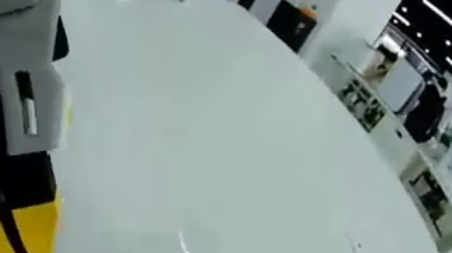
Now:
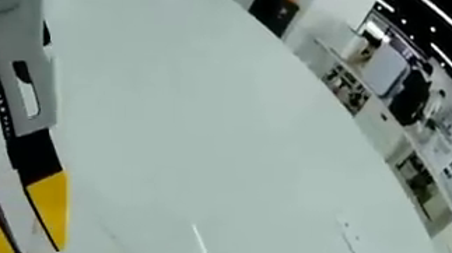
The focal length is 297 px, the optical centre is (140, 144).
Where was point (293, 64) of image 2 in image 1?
[308, 80]
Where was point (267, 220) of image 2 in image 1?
[280, 239]
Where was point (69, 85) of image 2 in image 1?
[90, 102]
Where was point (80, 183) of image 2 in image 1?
[100, 201]
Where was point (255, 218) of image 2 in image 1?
[268, 238]
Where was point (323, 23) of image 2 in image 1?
[340, 37]
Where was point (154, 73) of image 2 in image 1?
[173, 91]
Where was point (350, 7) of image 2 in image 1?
[367, 21]
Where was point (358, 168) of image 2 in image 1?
[372, 186]
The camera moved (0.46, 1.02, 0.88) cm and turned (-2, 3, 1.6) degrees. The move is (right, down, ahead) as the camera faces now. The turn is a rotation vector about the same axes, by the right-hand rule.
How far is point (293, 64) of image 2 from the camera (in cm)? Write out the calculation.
Same point in image 1: (308, 80)
Lens distortion: too large to triangulate
Depth by eye ≈ 100.5 cm
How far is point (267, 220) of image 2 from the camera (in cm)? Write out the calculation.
Same point in image 1: (280, 239)
Lens distortion: too large to triangulate
Depth by eye ≈ 36.6 cm
